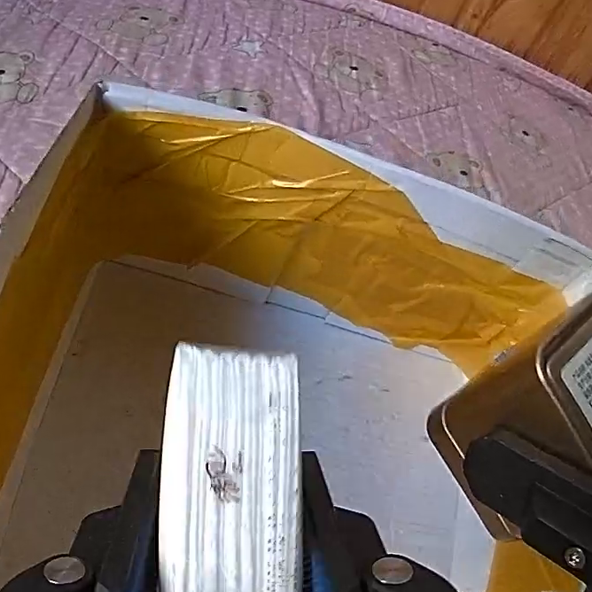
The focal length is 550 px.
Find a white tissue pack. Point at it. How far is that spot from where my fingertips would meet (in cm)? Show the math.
Where the fingertips would meet: at (223, 468), depth ≈ 13.1 cm
White tissue pack: at (227, 539), depth ≈ 8.9 cm
Ahead = object depth − fingertip depth = 8.9 − 13.1 = -4.2 cm
Right of the fingertips ≈ 0.1 cm
Down from the fingertips ≈ 0.2 cm
Total distance = √(ahead² + right² + down²) = √((-4.2)² + 0.1² + 0.2²) = 4.2 cm
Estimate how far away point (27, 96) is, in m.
0.338
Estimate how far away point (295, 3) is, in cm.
45.4
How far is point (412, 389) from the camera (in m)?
0.286
